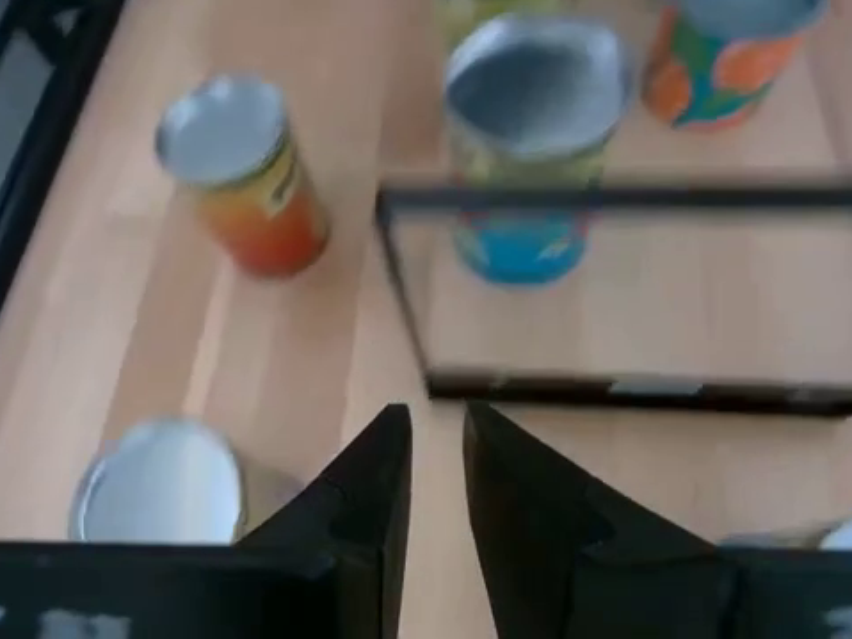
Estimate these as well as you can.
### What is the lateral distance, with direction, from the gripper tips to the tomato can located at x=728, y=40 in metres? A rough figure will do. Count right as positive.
0.14

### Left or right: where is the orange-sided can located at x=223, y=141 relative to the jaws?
left

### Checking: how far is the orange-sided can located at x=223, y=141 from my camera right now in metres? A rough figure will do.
0.28

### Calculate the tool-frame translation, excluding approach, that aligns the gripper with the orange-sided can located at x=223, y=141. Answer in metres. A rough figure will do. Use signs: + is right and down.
(-0.09, -0.04)

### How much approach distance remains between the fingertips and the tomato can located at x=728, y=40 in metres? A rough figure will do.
0.19

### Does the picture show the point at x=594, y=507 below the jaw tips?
yes

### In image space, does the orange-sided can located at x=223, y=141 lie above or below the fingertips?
above

